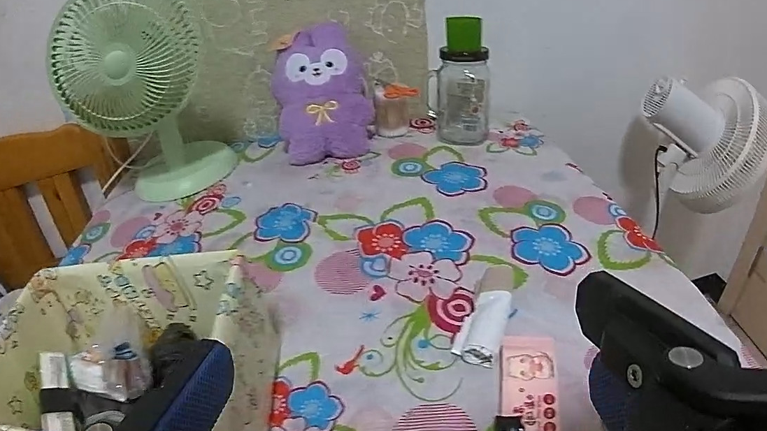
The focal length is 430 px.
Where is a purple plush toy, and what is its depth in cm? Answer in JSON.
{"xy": [317, 77], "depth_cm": 57.9}
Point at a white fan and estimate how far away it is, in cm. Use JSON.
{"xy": [720, 131], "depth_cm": 63.8}
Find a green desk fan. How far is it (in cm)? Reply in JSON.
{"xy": [126, 40], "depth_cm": 38.6}
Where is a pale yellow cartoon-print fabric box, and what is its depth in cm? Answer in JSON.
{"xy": [208, 292], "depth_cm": 27.4}
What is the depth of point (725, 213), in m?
1.061
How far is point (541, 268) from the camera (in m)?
0.387
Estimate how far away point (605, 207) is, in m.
0.472
